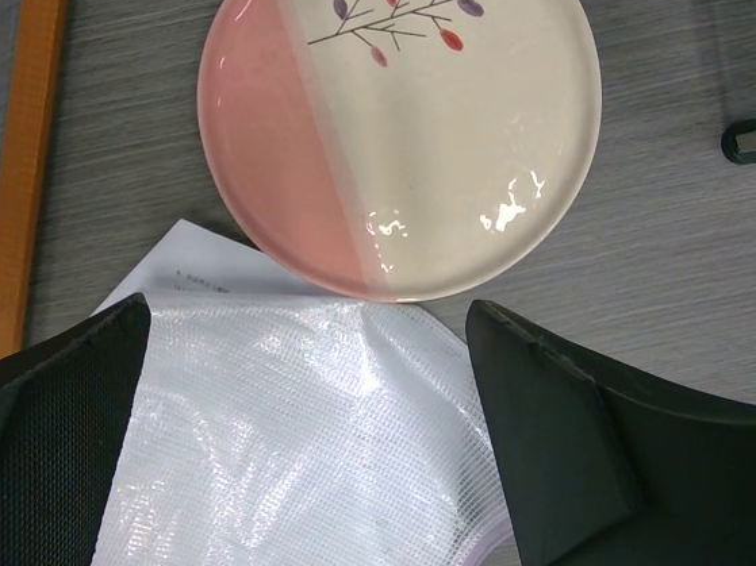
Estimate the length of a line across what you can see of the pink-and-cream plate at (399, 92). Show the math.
Physical span ~ 21.2 cm
Edge pixels: (199, 109), (599, 109)
Span in pixels = 599 - 199 = 400 px
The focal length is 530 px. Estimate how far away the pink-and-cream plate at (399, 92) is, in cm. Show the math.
Distance from the camera = focal length * physical span / span in pixels = 530 * 21.2 / 400 = 28.1 cm
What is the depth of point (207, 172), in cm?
29.8
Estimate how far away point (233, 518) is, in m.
0.301
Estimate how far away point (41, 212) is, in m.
0.304
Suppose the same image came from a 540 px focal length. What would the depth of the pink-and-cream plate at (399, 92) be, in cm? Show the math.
Distance from the camera = focal length * physical span / span in pixels = 540 * 21.2 / 400 = 28.6 cm
